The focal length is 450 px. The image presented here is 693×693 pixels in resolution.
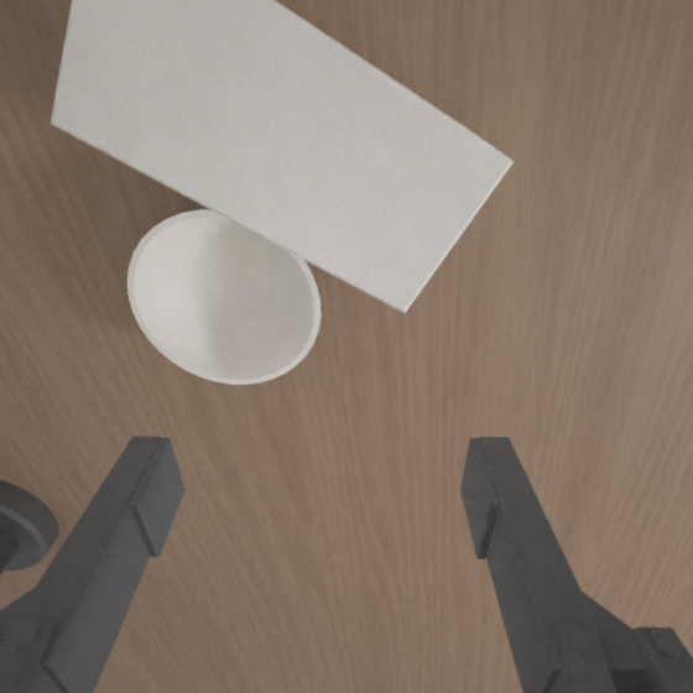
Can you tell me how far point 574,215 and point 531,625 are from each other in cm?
18.3

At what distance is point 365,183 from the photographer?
0.129 metres

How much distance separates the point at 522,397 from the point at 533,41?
7.04 inches

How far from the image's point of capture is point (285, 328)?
24.1 cm

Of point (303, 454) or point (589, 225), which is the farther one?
point (303, 454)

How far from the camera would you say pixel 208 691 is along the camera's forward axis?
508 millimetres

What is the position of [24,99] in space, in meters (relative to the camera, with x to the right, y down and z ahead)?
(-0.140, -0.108, 0.198)

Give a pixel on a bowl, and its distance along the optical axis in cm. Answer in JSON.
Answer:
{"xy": [223, 298], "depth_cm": 24.0}

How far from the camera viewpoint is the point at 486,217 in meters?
0.214

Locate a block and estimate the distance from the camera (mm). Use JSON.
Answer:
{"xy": [276, 134], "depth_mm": 124}

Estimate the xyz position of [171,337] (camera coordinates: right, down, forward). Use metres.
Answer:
(-0.091, -0.005, 0.236)

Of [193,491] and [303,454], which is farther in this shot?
[193,491]

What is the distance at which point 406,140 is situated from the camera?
0.123 m

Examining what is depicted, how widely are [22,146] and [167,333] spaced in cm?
10.5

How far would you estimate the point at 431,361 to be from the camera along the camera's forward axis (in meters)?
0.259

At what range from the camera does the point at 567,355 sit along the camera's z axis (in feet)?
0.829

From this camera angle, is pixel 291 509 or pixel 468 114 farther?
pixel 291 509

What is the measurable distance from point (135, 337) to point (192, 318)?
44 millimetres

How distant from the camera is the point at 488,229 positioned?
0.217 metres
